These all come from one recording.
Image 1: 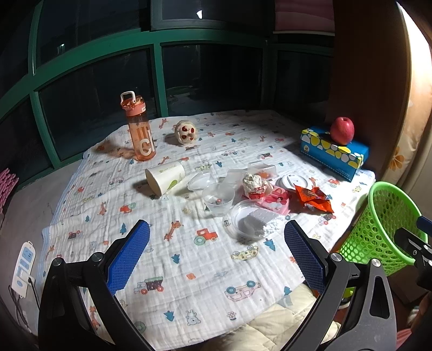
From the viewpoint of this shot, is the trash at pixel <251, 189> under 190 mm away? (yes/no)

no

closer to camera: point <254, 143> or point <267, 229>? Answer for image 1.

point <267, 229>

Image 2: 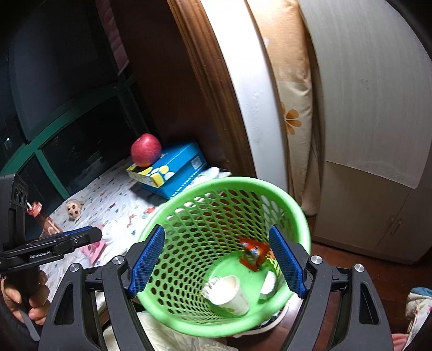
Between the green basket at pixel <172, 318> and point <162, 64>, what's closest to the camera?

the green basket at pixel <172, 318>

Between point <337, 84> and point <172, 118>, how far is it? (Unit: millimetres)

about 470 mm

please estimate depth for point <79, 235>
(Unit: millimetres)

about 135 mm

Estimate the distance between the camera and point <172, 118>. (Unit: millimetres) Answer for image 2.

about 450 mm

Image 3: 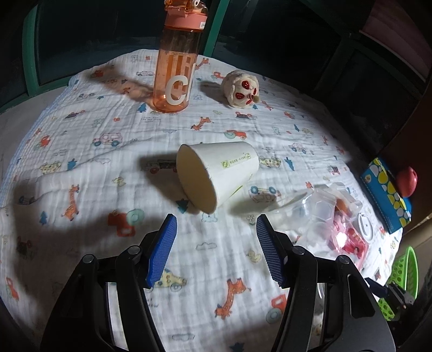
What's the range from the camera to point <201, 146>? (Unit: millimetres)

about 170 mm

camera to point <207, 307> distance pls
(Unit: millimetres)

about 126 mm

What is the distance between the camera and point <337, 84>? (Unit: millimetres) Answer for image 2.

about 272 mm

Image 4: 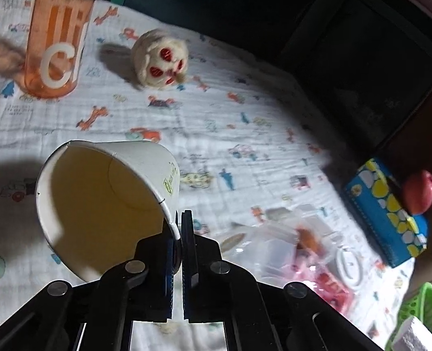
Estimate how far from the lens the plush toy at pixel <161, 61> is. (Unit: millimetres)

about 311 mm

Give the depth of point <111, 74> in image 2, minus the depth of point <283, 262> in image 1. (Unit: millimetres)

415 mm

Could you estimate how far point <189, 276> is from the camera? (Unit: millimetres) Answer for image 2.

about 334 mm

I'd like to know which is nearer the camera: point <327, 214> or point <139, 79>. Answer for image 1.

point <327, 214>

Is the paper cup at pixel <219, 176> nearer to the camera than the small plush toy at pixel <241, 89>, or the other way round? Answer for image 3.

the paper cup

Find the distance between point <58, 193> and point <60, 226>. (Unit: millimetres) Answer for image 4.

about 19 mm

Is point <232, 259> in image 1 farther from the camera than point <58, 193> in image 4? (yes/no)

yes

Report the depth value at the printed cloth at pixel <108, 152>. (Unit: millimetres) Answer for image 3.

about 202 mm

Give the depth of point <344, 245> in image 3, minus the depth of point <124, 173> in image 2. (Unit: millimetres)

-527 mm

